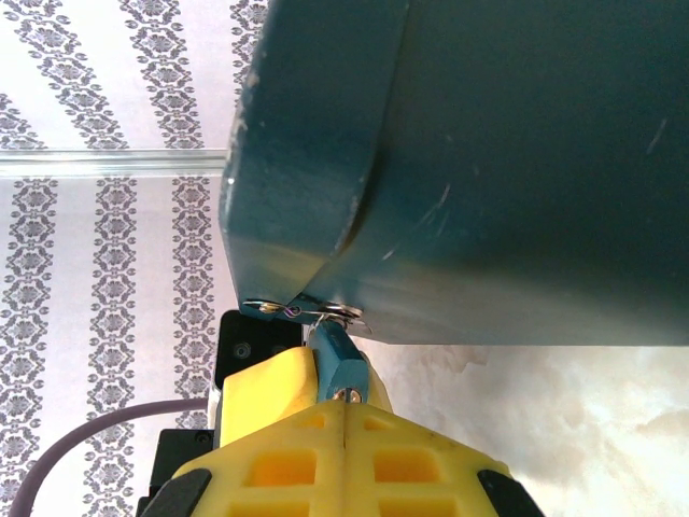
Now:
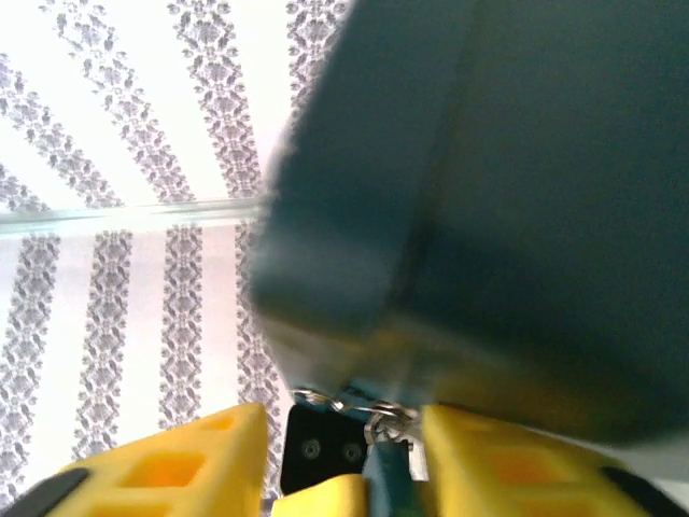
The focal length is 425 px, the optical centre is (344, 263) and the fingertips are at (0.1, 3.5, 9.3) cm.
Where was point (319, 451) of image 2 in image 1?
[249, 353]
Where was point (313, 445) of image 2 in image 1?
[244, 347]
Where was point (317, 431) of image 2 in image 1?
[248, 335]
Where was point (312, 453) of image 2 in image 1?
[243, 354]
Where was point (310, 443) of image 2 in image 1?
[242, 345]
